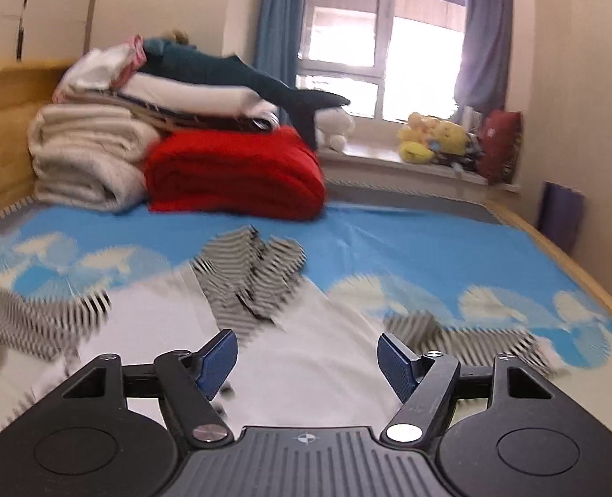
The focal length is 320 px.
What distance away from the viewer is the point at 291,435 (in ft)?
0.18

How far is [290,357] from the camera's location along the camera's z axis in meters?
0.49

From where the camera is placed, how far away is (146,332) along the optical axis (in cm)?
49.0

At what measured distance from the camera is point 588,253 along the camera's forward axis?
1.06 meters

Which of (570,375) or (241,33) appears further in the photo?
(241,33)

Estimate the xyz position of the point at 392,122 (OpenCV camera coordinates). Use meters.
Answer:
(0.609, -0.892, 2.154)

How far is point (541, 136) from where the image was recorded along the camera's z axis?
1217mm

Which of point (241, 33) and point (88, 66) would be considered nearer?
point (88, 66)

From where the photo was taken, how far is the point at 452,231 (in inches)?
41.90

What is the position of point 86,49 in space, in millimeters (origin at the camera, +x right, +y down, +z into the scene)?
(-1174, -1085, 1242)

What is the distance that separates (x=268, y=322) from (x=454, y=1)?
2548mm

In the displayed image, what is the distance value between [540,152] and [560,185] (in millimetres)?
217

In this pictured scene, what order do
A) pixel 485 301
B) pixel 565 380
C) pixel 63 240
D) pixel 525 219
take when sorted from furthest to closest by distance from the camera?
pixel 525 219 > pixel 63 240 > pixel 485 301 > pixel 565 380

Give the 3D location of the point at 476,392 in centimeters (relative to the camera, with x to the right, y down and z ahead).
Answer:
(4.8, 4.0, 7.7)

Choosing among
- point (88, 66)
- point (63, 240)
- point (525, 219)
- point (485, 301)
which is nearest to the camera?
point (485, 301)

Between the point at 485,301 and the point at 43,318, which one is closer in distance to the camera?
the point at 43,318

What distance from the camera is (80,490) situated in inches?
1.29

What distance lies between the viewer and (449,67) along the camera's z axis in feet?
6.32

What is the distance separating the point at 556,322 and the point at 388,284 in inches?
17.09

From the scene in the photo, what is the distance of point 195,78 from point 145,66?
0.22 meters

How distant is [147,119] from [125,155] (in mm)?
146

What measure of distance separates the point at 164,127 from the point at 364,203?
784 millimetres

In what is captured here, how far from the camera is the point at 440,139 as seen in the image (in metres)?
1.44
